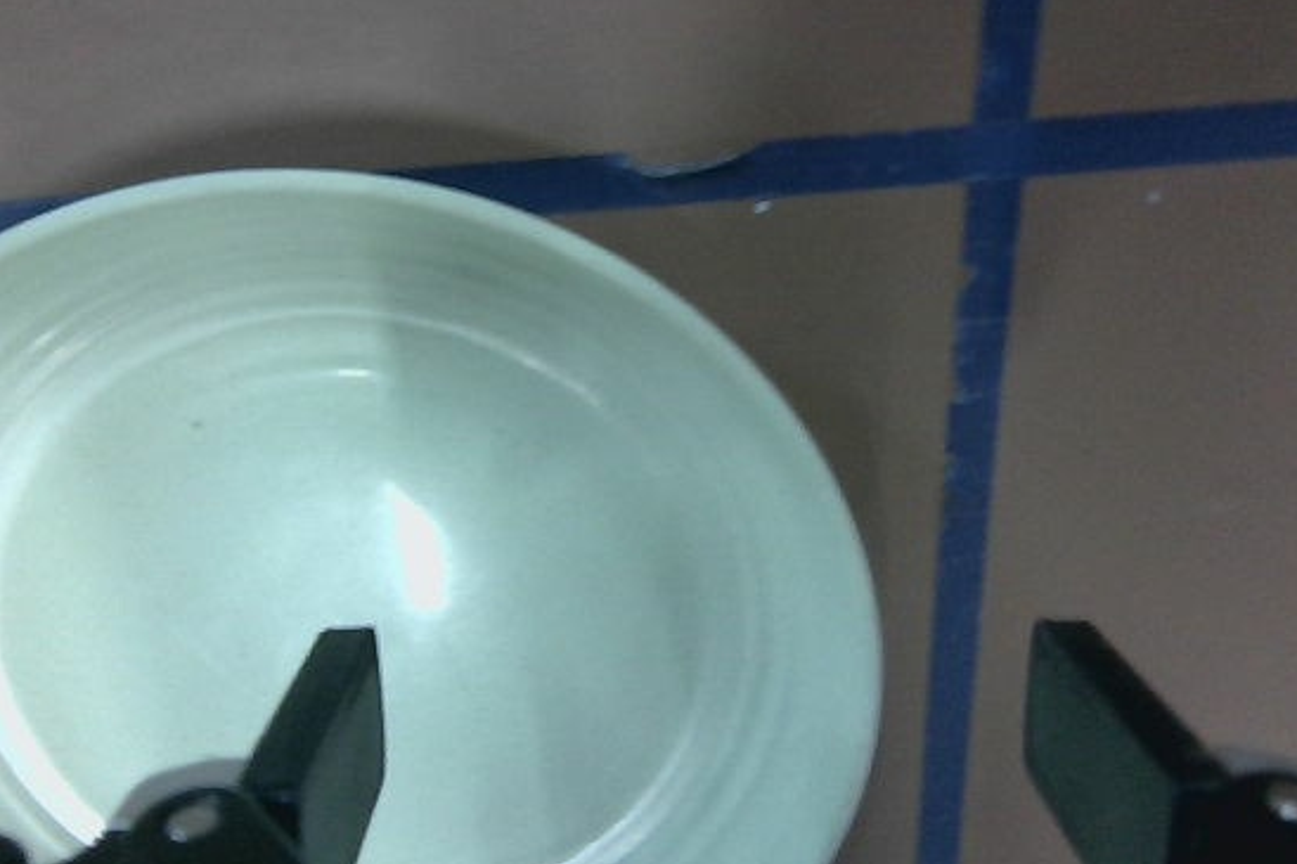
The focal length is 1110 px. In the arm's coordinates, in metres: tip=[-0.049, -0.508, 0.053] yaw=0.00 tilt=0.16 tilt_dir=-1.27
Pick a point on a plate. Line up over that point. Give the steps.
Plate: pixel (202, 422)
Going straight down, the gripper lands at: (678, 507)
Offset right in the image ≈ -0.085 m
Offset up in the image ≈ 0.018 m
Image right, in the arm's axes = (cos(yaw), sin(yaw)) = (cos(0.00), sin(0.00)) = (1.000, 0.000)
Image up, in the arm's axes = (-sin(yaw), cos(yaw)) = (0.000, 1.000)
Move = offset right · image right + offset up · image up = -0.085 · (1.000, 0.000) + 0.018 · (0.000, 1.000) = (-0.085, 0.018) m
Target = tip + move = (-0.049, -0.508) + (-0.085, 0.018) = (-0.134, -0.490) m
Distance to move = √((-0.085)² + 0.018²) = 0.087 m
Lined up already (within 0.02 m)? 0.087 ≥ 0.02, so no
